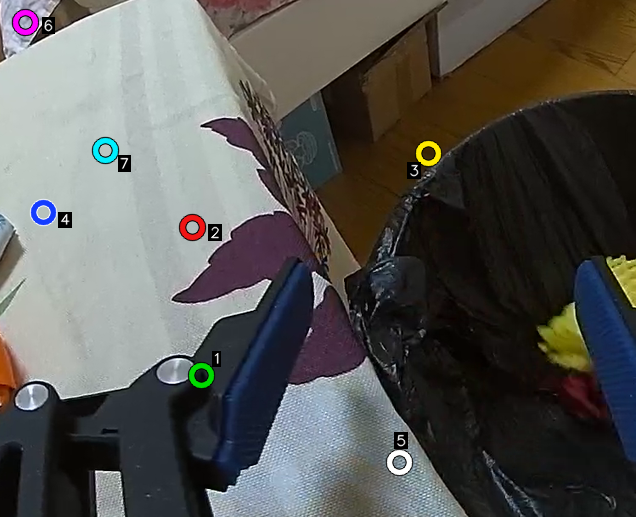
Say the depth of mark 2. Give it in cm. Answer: 18.3 cm
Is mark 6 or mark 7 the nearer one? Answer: Mark 7
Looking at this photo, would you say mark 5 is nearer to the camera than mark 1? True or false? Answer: False
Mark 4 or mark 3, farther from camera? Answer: Mark 3
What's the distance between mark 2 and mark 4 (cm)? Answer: 7.6 cm
